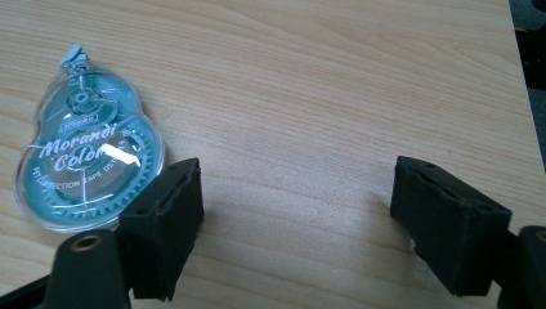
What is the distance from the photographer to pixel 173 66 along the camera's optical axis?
146 mm

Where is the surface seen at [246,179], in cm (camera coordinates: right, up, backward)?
(-1.1, -1.0, -11.4)

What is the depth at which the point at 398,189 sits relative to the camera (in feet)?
0.283

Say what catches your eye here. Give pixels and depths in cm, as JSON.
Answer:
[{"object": "dispenser", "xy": [86, 157], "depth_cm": 9.9}]

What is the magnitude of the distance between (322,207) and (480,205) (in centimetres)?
5.4

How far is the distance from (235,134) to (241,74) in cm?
3.7

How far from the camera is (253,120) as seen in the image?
0.420 ft

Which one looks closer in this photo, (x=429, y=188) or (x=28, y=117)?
(x=429, y=188)

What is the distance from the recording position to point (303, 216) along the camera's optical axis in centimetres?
10.6

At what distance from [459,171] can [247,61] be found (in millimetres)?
111

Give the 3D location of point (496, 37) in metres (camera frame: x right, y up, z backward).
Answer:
(0.126, 0.065, -0.156)

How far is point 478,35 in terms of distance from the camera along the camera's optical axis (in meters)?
0.157

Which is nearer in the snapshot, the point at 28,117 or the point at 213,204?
the point at 213,204

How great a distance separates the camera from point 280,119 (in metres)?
0.128

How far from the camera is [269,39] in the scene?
6.12 inches

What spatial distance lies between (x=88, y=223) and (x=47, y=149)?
3.2cm

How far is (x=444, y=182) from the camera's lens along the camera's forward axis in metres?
0.072
